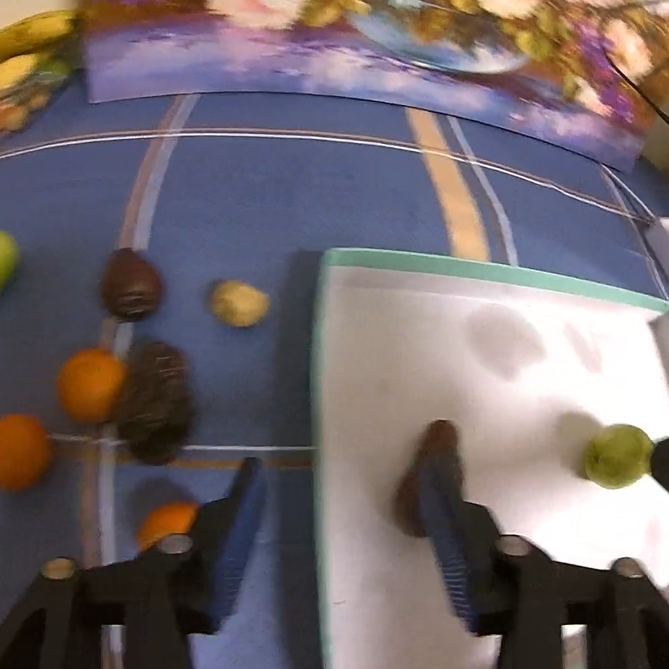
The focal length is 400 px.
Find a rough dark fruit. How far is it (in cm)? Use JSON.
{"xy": [154, 402], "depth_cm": 15.6}
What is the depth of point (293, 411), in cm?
19.2
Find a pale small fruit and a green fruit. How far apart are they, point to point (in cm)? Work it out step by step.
Pale small fruit: pixel (238, 304), depth ≈ 18.9 cm
Green fruit: pixel (617, 457), depth ≈ 17.6 cm
Offset in the image plane ≈ 21.5 cm
Depth offset = 18.9 - 17.6 = 1.3 cm
Straight-line distance = sqrt(offset in the image plane^2 + depth offset^2) = sqrt(21.5^2 + 1.3^2) = 21.5 cm
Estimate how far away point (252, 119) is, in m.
0.27
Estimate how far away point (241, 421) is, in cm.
18.6
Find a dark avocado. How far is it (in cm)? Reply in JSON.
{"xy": [131, 293], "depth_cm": 17.6}
